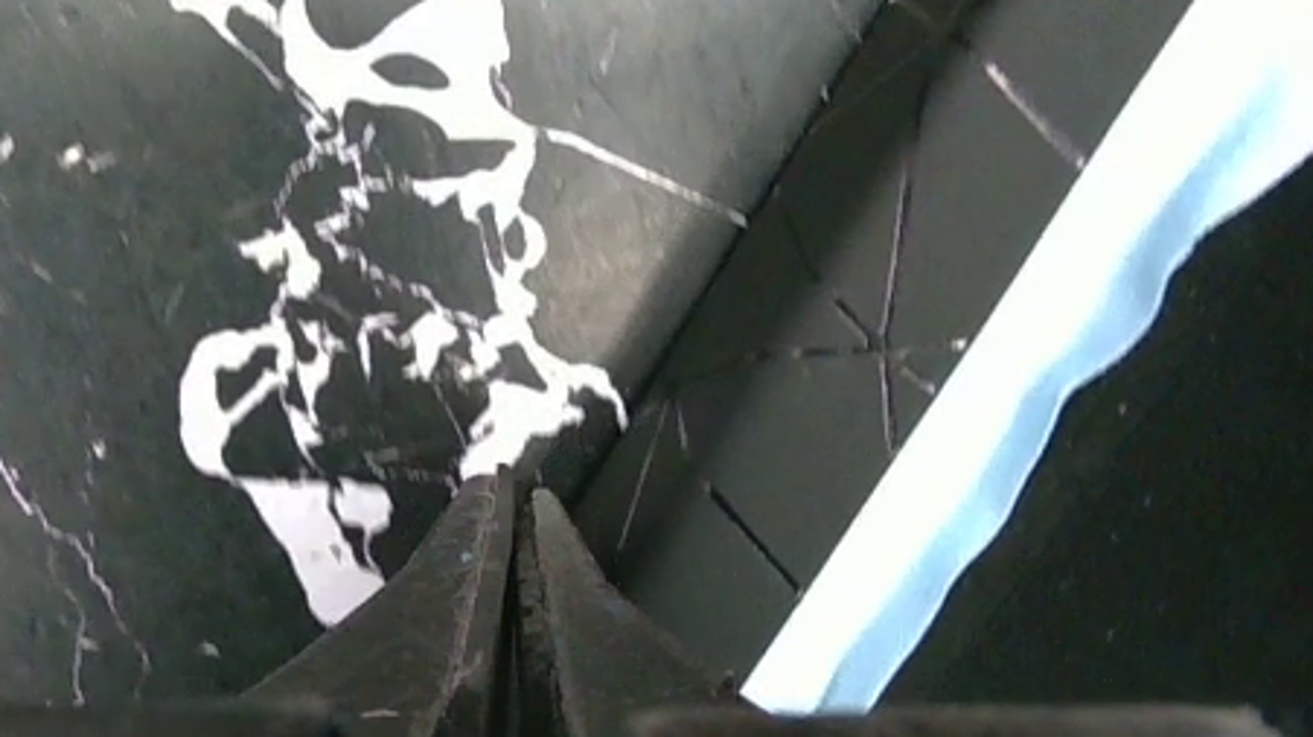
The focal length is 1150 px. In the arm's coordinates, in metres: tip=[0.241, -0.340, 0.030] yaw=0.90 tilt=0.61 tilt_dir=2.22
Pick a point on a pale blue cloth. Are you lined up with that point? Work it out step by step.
Pale blue cloth: at (1294, 39)
Where the gripper would land if it went straight down: (499, 470)
Offset right in the picture ~ 0.104 m
Offset up in the picture ~ 0.059 m
Picture right, in the arm's axes = (cos(yaw), sin(yaw)) = (cos(0.90), sin(0.90)) = (0.622, 0.783)
Picture up, in the arm's axes = (-sin(yaw), cos(yaw)) = (-0.783, 0.622)
Move = offset right * picture right + offset up * picture up = 0.104 * (0.622, 0.783) + 0.059 * (-0.783, 0.622) = (0.018, 0.118) m
New position = tip + move = (0.241, -0.340) + (0.018, 0.118) = (0.259, -0.222) m
Distance to move = sqrt(0.018**2 + 0.118**2) = 0.119 m
Lined up (within 0.02 m)? 0.119 >= 0.02, so no
